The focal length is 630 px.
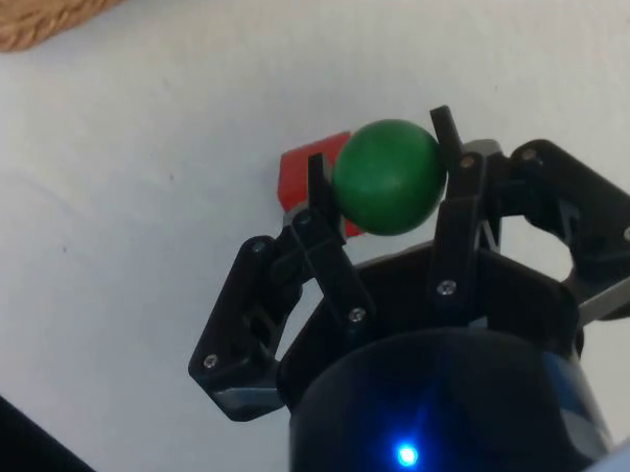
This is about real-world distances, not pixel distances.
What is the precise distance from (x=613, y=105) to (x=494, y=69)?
0.08 metres

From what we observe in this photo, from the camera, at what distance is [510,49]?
1.254ft

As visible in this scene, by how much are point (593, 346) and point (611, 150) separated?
0.20 meters

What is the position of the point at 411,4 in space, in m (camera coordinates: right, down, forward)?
(0.055, -0.131, 0.366)

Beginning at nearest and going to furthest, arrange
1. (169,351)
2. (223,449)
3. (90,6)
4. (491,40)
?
(90,6)
(491,40)
(169,351)
(223,449)

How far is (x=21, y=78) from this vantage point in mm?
399

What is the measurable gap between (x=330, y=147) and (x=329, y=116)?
0.02 m

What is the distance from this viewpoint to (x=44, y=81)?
15.73 inches

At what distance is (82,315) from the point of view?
0.53m

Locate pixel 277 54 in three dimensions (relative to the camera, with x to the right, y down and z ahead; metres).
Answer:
(-0.023, -0.109, 0.386)

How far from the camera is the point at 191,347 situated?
0.56 m

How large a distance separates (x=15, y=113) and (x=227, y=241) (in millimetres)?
166

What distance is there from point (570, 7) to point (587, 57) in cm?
3.5

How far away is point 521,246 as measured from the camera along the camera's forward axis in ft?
1.57

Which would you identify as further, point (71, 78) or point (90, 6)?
point (71, 78)

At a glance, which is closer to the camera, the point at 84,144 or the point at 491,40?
the point at 491,40

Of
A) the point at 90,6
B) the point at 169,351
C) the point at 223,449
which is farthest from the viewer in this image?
the point at 223,449

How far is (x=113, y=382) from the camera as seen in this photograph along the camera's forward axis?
0.59 meters

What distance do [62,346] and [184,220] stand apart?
188 millimetres

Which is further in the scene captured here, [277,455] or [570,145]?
[277,455]

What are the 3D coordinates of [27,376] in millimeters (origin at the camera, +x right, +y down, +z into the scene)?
(-264, 129, 585)

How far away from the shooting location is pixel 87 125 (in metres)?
0.42

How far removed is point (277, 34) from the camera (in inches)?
14.88
